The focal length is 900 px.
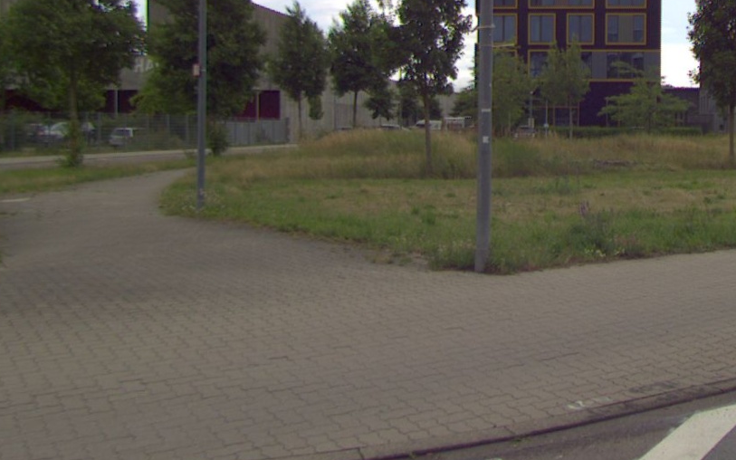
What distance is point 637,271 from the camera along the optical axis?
869 cm

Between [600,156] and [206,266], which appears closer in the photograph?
[206,266]

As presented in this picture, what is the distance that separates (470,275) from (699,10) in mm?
25855

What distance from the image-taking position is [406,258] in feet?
32.2

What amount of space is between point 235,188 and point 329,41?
40.9 m

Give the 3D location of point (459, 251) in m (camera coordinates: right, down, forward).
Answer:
(0.95, 0.21, 9.29)

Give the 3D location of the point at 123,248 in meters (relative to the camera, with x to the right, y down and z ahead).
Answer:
(-2.88, 0.18, 11.70)

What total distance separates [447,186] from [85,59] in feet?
49.4

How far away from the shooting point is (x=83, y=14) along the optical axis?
90.6 ft

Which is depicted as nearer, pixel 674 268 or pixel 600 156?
pixel 674 268

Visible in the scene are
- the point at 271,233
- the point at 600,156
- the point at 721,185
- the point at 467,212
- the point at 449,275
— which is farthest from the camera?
the point at 600,156

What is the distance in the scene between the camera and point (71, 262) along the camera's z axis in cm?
1072

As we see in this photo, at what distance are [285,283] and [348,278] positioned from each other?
606mm

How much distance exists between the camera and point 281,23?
49292 millimetres

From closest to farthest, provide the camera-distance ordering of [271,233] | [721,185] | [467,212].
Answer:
[271,233], [467,212], [721,185]

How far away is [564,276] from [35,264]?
580 cm

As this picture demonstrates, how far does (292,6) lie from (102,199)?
32.7 meters

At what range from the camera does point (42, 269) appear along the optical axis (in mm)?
10175

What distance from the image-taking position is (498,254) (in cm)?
900

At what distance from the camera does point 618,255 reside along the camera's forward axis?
31.5ft

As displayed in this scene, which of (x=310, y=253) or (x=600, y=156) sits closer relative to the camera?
(x=310, y=253)

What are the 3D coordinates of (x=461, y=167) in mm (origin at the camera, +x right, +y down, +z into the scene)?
(2678, -1717, 25683)

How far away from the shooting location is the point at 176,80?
37.9 meters
